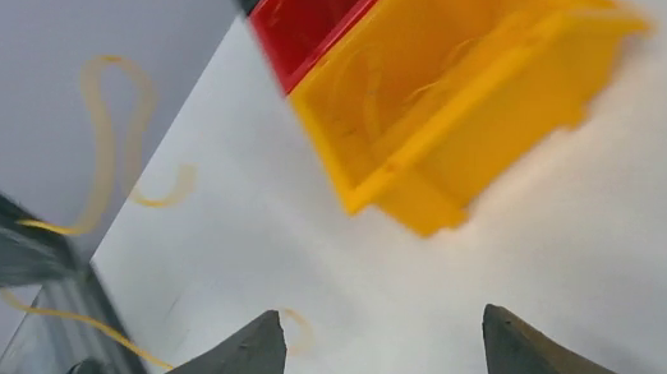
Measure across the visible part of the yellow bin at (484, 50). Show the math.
Real size ≈ 12.9 cm
Edges: (376, 5), (529, 146)
Apparent size = √((529 − 376)² + (146 − 5)²) = 208 px
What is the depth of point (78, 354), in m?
0.547
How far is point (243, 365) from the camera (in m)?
0.106
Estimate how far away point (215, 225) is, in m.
0.474
